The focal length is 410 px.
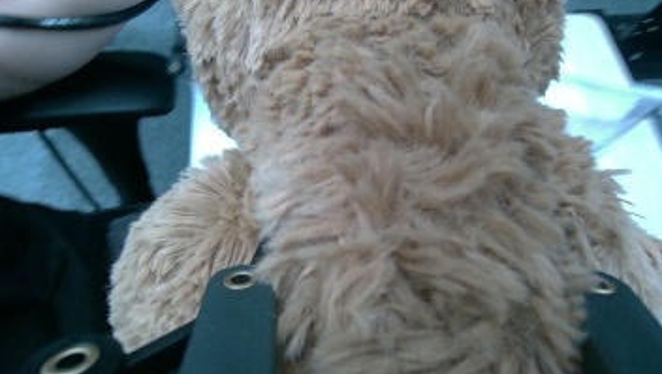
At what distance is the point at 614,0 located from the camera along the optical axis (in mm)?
1508

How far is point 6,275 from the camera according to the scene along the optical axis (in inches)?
15.17

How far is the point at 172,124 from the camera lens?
1290mm

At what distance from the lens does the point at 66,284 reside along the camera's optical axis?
1.347ft

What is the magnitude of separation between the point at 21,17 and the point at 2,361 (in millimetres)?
306

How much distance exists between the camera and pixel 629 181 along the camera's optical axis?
18.52 inches

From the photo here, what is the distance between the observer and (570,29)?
1.901 feet

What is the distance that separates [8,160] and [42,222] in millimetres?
1023

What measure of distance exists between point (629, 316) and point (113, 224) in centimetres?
58.5

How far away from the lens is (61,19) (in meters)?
0.398

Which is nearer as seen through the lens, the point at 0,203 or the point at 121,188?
the point at 0,203

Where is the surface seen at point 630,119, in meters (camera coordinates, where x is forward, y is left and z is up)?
(0.514, -0.396, 0.090)

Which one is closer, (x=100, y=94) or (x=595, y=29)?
(x=100, y=94)

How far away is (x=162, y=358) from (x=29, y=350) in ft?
1.343

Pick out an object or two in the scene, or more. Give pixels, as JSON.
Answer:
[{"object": "fur", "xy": [407, 190]}]

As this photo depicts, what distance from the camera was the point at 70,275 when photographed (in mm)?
416

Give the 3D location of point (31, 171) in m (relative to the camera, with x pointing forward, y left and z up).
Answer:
(1.221, 0.864, 0.044)

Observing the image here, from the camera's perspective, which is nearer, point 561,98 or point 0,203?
point 0,203
